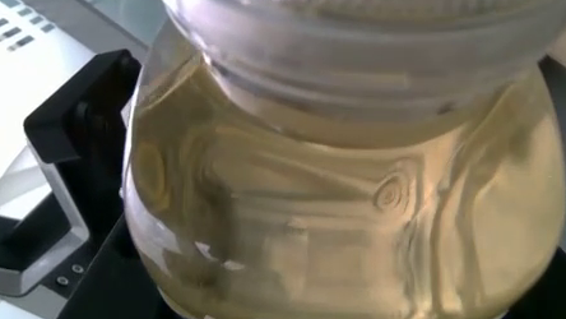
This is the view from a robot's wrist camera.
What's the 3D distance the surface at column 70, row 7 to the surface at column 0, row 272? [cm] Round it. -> Approximately 126 centimeters
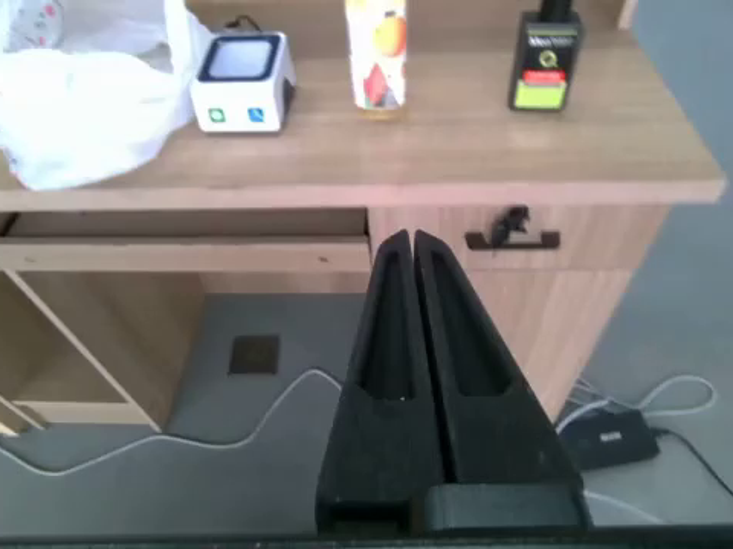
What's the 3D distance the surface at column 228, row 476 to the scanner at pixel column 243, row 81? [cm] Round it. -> Approximately 83 centimeters
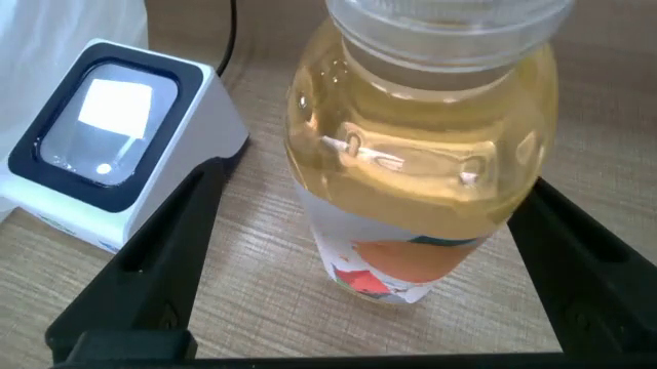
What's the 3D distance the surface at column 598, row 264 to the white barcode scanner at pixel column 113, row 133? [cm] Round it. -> Approximately 20 centimeters
